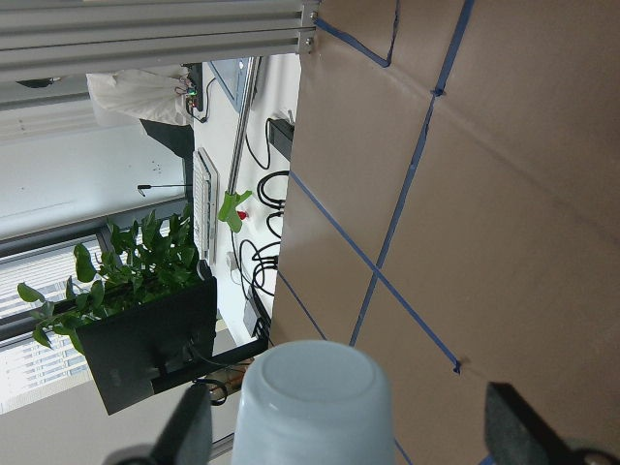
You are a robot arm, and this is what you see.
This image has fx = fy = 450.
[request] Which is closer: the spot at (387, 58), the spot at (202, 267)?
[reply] The spot at (387, 58)
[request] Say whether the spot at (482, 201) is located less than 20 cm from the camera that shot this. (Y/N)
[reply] N
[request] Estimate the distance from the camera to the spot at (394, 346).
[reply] ~60.6 cm
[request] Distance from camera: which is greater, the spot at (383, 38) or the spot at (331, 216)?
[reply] The spot at (331, 216)
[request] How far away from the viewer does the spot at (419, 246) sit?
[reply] ~50.6 cm
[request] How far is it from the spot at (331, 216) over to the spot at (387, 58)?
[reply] ~24.8 cm
